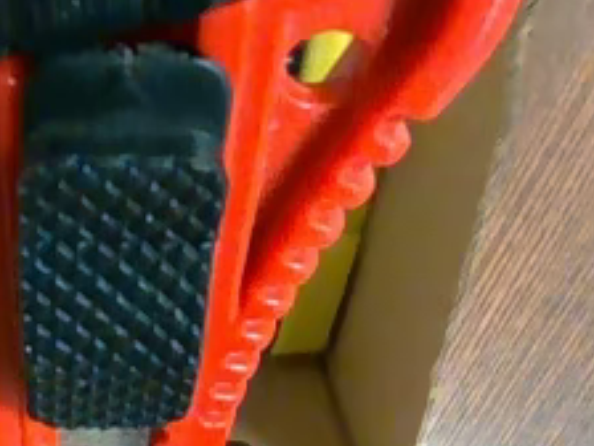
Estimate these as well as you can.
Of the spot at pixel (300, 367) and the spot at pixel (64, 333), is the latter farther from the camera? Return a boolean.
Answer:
False
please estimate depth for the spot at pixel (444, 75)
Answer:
6.4 centimetres.
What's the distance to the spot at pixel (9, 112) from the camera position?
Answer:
5.7 centimetres.
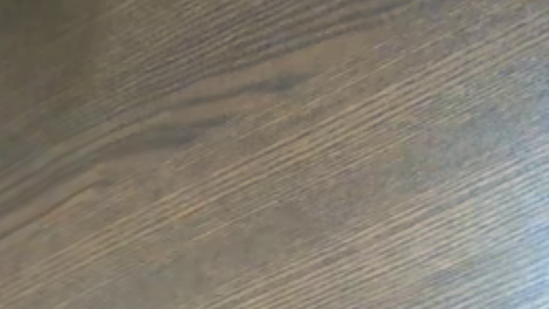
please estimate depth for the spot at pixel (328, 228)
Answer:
29.7 centimetres.
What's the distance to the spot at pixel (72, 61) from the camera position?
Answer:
30.3 centimetres.
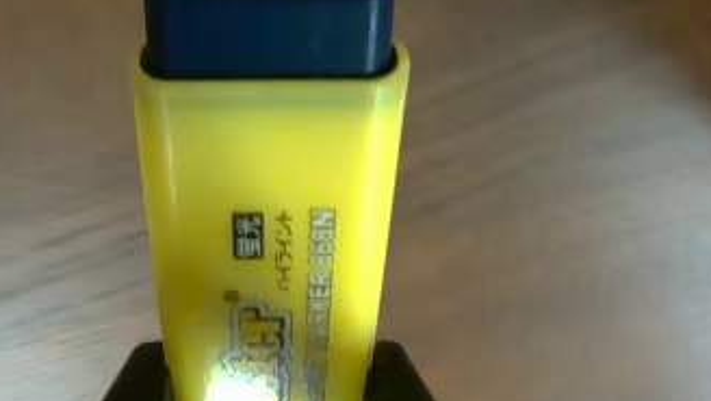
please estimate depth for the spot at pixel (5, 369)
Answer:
20.0 centimetres.
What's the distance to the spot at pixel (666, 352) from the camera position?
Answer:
22.4 centimetres.
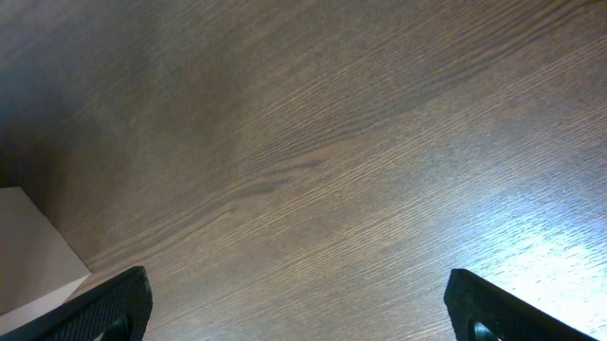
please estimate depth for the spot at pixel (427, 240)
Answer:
27.9 centimetres.
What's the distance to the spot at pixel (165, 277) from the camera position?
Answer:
32.7 centimetres.
